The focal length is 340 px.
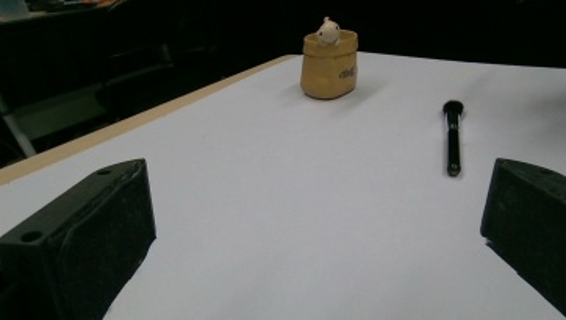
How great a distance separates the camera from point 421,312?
0.194 metres

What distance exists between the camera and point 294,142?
0.388 m

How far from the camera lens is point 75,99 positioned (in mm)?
1520

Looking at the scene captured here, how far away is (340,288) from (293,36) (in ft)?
4.811

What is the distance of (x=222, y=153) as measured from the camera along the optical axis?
15.06 inches

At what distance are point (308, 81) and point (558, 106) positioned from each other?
308 millimetres

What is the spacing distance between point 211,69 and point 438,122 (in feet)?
4.207

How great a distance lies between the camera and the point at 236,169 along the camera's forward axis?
0.351 m

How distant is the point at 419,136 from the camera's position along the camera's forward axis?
0.369 meters

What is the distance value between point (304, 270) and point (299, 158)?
148 millimetres

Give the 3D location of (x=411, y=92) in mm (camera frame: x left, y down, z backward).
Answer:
(-182, -95, -475)

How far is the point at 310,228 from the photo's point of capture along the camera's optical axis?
264 mm

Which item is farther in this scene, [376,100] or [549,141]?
[376,100]

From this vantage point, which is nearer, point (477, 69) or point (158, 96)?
point (477, 69)

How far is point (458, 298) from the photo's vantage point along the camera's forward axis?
0.198m

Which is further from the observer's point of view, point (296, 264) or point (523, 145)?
point (523, 145)

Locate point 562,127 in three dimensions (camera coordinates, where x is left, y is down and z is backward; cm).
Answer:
(-29.8, -3.5, -35.2)

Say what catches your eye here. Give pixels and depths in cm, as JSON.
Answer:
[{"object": "cup", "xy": [330, 63], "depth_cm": 45.5}]
